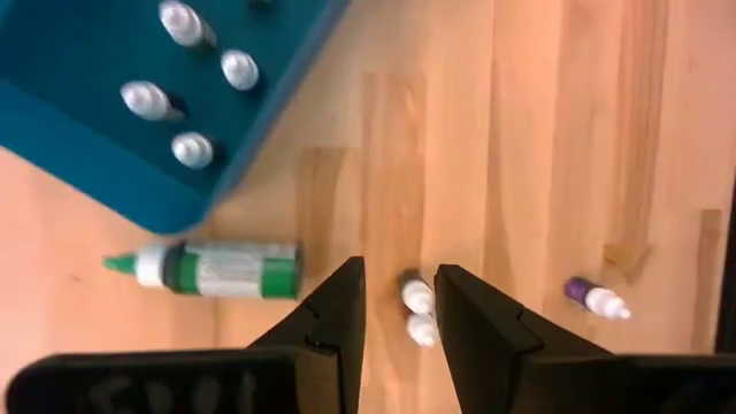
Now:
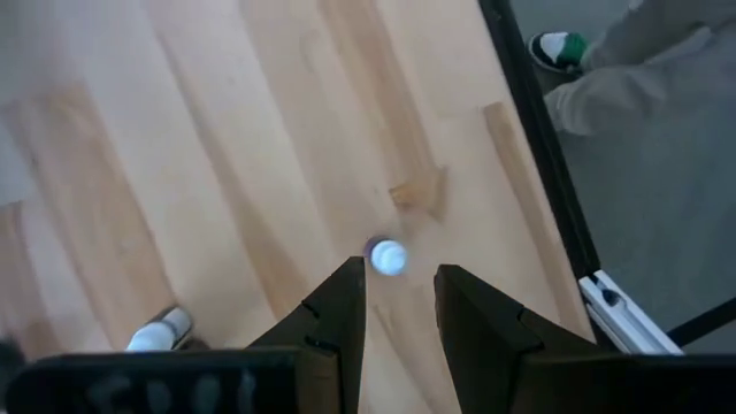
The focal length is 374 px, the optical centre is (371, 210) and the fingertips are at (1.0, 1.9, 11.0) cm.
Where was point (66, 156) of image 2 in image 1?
[389, 125]
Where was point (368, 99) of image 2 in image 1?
[620, 171]
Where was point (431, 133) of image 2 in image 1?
[655, 215]
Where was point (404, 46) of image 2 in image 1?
[667, 140]
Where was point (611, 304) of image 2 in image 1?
out of view
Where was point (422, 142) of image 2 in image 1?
[645, 218]
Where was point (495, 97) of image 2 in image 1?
[718, 205]
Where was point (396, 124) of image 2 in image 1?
[631, 201]
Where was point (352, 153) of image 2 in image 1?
[590, 207]
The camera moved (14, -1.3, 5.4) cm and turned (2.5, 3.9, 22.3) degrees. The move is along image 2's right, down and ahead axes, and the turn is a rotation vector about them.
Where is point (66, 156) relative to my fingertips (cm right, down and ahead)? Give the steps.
Same point in image 1: (389, 125)
Lens distortion: small
Corrected for the turn = (389, 125) rotated by (-2.5, -3.9, -22.3) degrees = (334, 146)
Parallax in x = 334 − 66 = 268 px
Pixels from centre = 334 − 371 = -37 px
Depth = (focal length × move right − pixels from centre × move ahead) / parallax = (374 × 14 − (-37) × 5.4) / 268 = (5236 − (-199.8)) / 268 = 5435.8 / 268 = 20.3 cm
Right of the camera ≈ -16.8 cm
Down from the camera ≈ -3.0 cm
Offset = (right, down, depth) − fingertips = (-16.8, -3.0, 20.3) − (1.0, 1.9, 11.0) = (-17.8, -4.9, 9.3) cm
Would closing now pinch that exact spot? no
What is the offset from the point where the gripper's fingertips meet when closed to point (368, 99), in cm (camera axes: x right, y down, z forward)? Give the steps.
Same point in image 1: (620, 171)
Lens distortion: small
Corrected for the turn = (620, 171) rotated by (-2.5, -3.9, -22.3) degrees = (555, 106)
Parallax in x = 555 − 368 = 187 px
Pixels from centre = 555 − 371 = 184 px
Depth = (focal length × move right − pixels from centre × move ahead) / parallax = (374 × 14 − 184 × 5.4) / 187 = (5236 − 993.6) / 187 = 4242.4 / 187 = 22.7 cm
Right of the camera = (x − centre x) × depth / focal length = (368 − 371) × 22.7 / 374 = -0.2 cm
Down from the camera = (y − centre y) × depth / focal length = (99 − 210) × 22.7 / 374 = -6.7 cm
Offset = (right, down, depth) − fingertips = (-0.2, -6.7, 22.7) − (1.0, 1.9, 11.0) = (-1.2, -8.6, 11.7) cm
Would closing now pinch that exact spot? no
